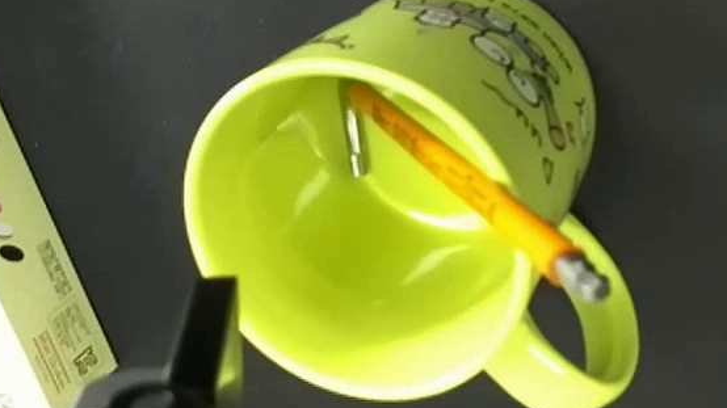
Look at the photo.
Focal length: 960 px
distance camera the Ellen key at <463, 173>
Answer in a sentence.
The Ellen key at <463, 173> appears at a camera distance of 20.7 centimeters.

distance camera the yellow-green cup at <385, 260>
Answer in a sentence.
The yellow-green cup at <385, 260> appears at a camera distance of 28.8 centimeters.

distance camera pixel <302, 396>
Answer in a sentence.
Pixel <302, 396> appears at a camera distance of 38.0 centimeters.

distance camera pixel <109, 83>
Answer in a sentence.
Pixel <109, 83> appears at a camera distance of 35.1 centimeters.

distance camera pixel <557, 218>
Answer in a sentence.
Pixel <557, 218> appears at a camera distance of 23.6 centimeters.

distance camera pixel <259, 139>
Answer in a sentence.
Pixel <259, 139> appears at a camera distance of 24.9 centimeters.

